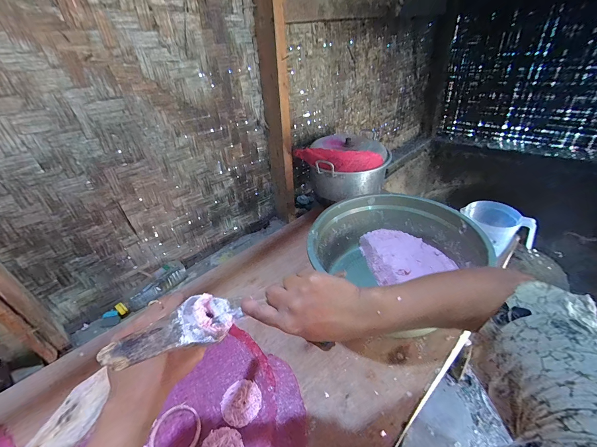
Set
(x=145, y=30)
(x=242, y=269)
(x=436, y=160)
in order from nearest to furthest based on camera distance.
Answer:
(x=145, y=30) → (x=242, y=269) → (x=436, y=160)

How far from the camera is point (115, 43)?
619 mm

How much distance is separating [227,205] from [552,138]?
1.73 metres

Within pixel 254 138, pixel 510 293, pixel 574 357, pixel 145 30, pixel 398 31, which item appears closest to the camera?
pixel 574 357

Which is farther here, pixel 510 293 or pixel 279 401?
pixel 279 401

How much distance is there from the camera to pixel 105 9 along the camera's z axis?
58.4 centimetres

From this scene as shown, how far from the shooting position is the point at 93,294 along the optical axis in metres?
0.81

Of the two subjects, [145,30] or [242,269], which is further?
[242,269]

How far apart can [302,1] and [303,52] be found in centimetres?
14.8

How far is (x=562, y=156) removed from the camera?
1.45 m

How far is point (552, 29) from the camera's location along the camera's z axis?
1167mm

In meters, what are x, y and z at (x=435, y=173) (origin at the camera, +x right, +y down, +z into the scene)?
(0.960, -0.347, 1.862)

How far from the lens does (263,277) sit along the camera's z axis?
0.81 m

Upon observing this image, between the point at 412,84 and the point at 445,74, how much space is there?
318 millimetres

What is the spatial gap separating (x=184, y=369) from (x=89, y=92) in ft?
2.22

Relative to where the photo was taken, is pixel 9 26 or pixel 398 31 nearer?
pixel 9 26

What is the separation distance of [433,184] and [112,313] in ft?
6.61

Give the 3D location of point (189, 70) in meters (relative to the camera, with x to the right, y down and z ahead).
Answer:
(-0.305, -0.430, 0.746)

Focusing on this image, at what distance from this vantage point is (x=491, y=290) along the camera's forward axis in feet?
1.04

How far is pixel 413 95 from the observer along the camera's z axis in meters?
1.60

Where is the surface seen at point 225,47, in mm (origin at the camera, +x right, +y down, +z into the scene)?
(-214, -515, 780)

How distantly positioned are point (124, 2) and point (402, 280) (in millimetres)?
932

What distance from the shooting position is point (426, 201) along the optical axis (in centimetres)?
75.2
